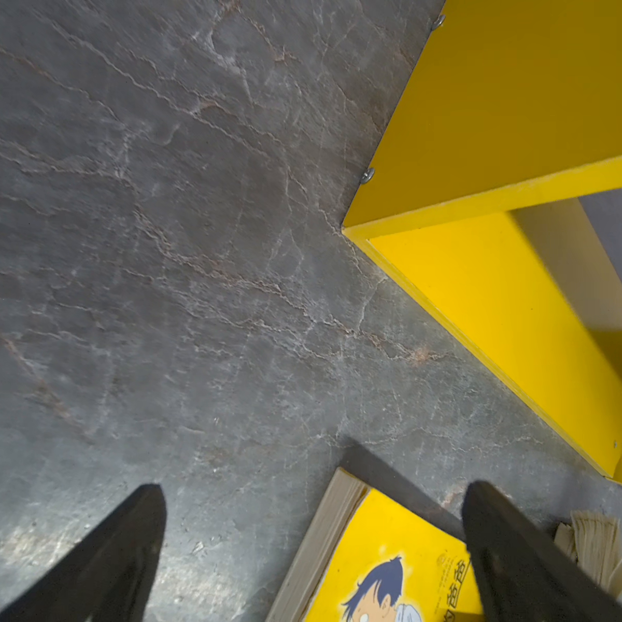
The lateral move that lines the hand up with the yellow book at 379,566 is 4.4 centimeters to the right.
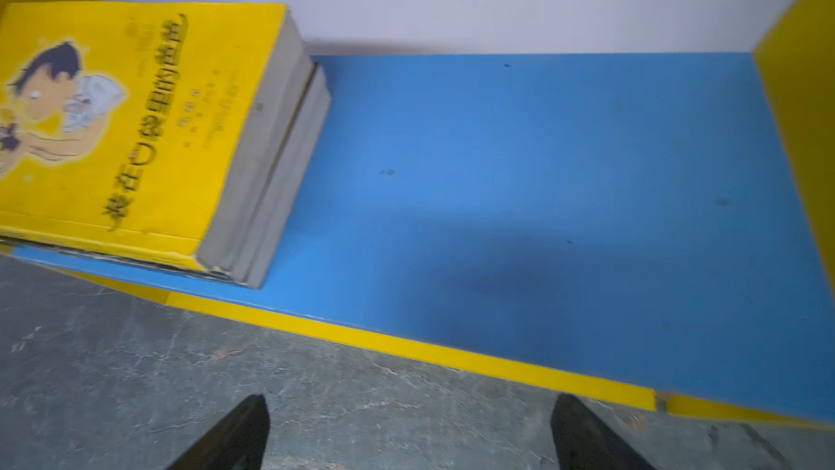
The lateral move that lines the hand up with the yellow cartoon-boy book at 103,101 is 17.7 centimeters to the left.
